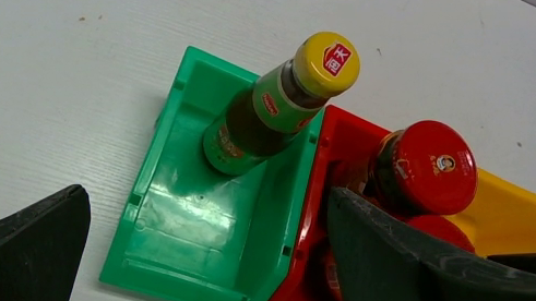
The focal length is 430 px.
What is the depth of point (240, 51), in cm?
42.8
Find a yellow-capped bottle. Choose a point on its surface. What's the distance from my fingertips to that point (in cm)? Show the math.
Where the fingertips would meet: pixel (206, 195), depth: about 14.9 cm
Yellow-capped bottle: pixel (268, 115), depth: about 26.1 cm
Ahead = object depth - fingertip depth = 26.1 - 14.9 = 11.2 cm
Right of the fingertips: about 3.3 cm
Down from the fingertips: about -3.6 cm
Straight-line distance = sqrt(ahead^2 + right^2 + down^2) = sqrt(11.2^2 + 3.3^2 + (-3.6)^2) = 12.2 cm
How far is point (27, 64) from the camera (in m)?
0.365
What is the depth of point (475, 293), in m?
0.060
